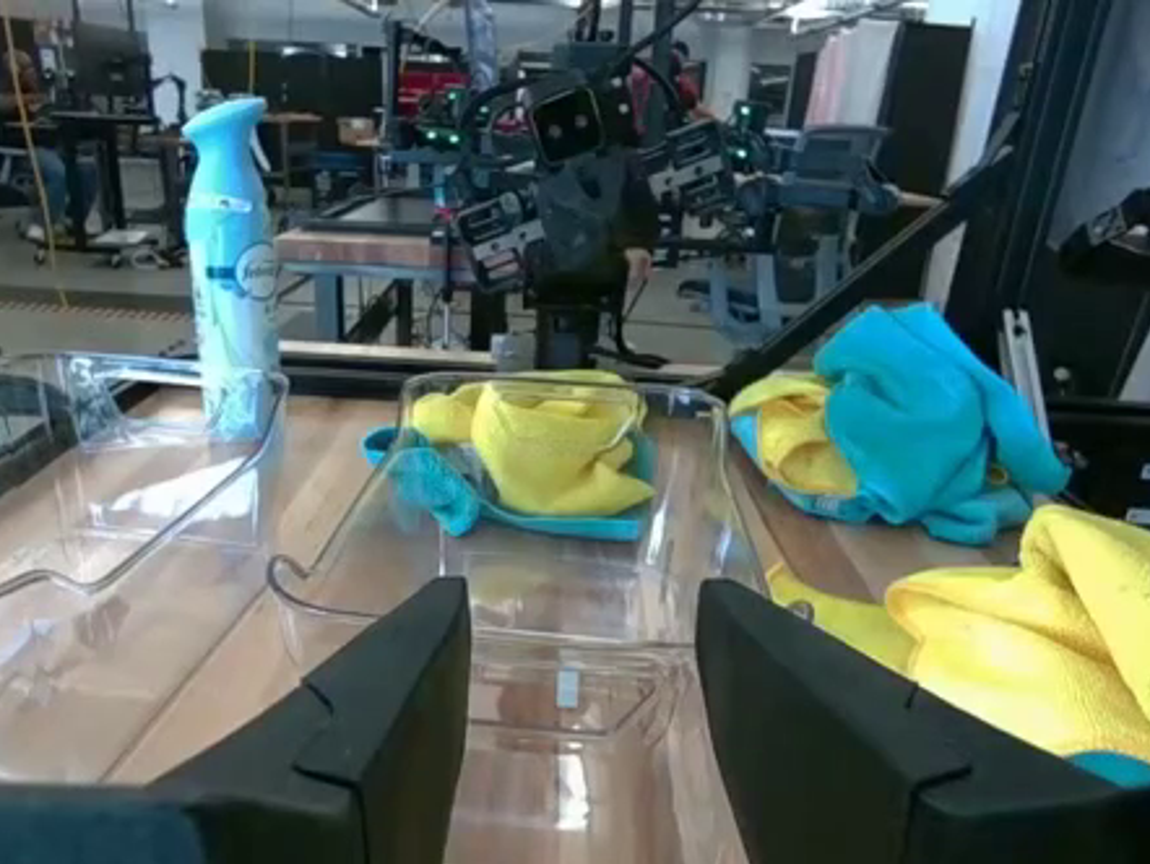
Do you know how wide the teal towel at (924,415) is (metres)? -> 0.11 m
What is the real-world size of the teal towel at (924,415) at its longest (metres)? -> 0.17 m
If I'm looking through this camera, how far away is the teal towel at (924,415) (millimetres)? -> 532 mm
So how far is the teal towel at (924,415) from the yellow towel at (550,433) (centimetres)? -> 24 cm
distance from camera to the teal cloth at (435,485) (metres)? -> 0.50 m
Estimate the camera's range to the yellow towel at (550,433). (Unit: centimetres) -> 53 cm
